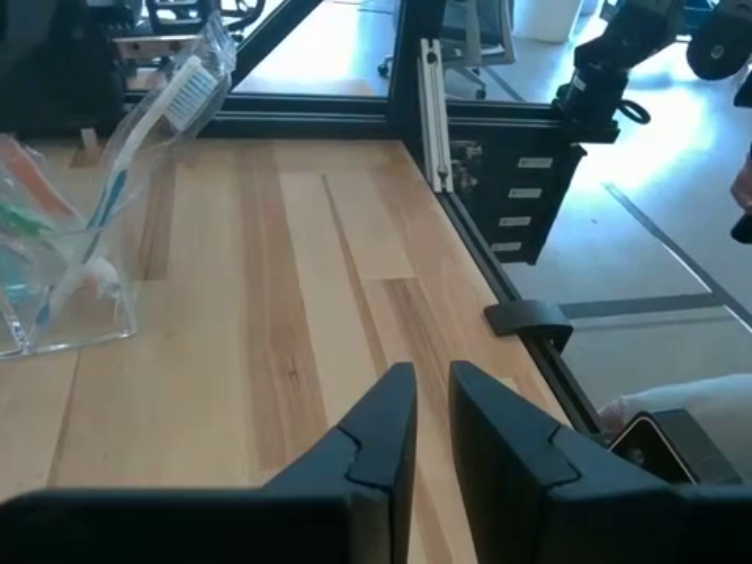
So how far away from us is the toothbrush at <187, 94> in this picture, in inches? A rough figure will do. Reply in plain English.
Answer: The range from the camera to the toothbrush at <187, 94> is 9 in.
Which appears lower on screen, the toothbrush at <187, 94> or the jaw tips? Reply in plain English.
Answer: The jaw tips are lower in the 2D image.
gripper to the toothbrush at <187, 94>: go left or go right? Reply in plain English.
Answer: Compared with the jaws, the toothbrush at <187, 94> is off to the left.
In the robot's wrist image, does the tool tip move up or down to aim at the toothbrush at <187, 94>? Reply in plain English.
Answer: Judging by the wrist camera, the tool tip reaches alignment with the toothbrush at <187, 94> by moving up.
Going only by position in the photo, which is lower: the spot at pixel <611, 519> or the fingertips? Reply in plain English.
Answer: In the photo, the spot at pixel <611, 519> appears lower than the fingertips.
